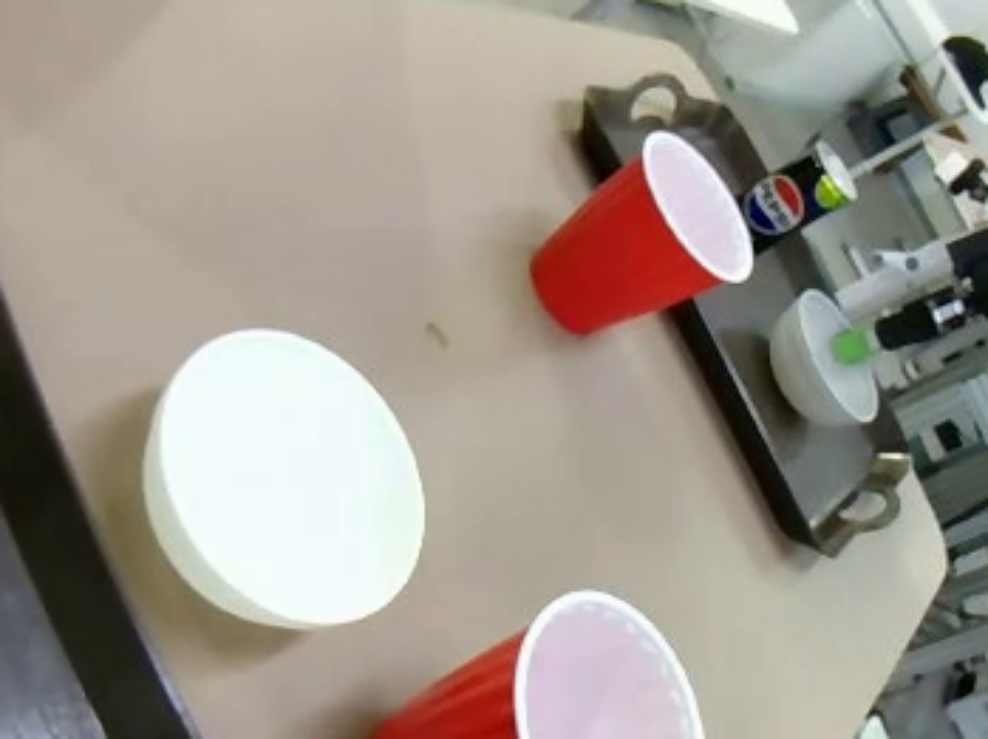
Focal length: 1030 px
Prompt: How long is the red plastic cup located at column 655, row 236 at its longest point in mm? Digits only.
Response: 127

Prompt: Any idea how wide the red plastic cup located at column 655, row 236 is in mm? Digits only.
Response: 78

Prompt: Can you see whether the white bowl located at column 284, row 491 or the red plastic cup located at column 655, row 236 is farther from the camera?
Response: red plastic cup

Prompt: Please give distance of the red plastic cup located at column 655, row 236 from the white bowl located at column 284, row 491. Use mm. Digits only.
Response: 271

